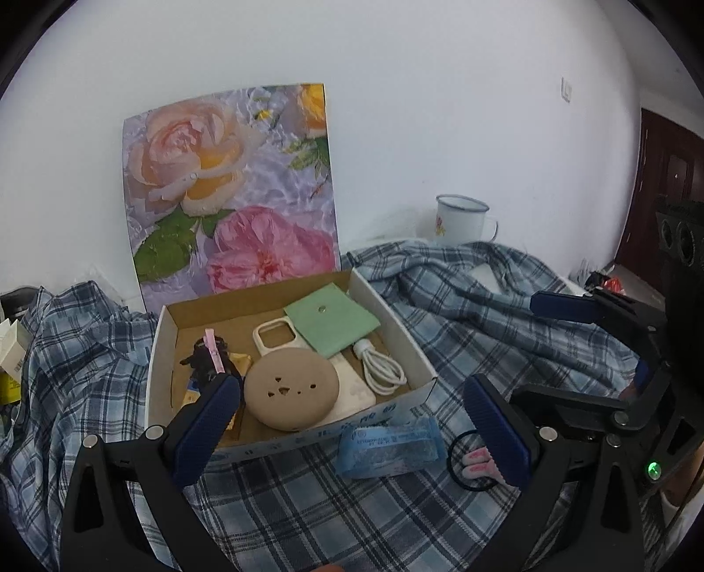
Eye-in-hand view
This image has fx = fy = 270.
Query: Using the camera axes x right, y down, z forward, what are the x, y, z coordinates of the white enamel mug in millimeters?
Result: (195, -142, 443)
Query: in camera coordinates (x right, y down, z forward), what is the position of the green pouch? use millimeters.
Result: (-24, 23, 284)
Query: Estimate the camera-relative 3D coordinates of the floral box lid. Units: millimeters. Axes: x right, y down, z forward.
Result: (-161, -150, 304)
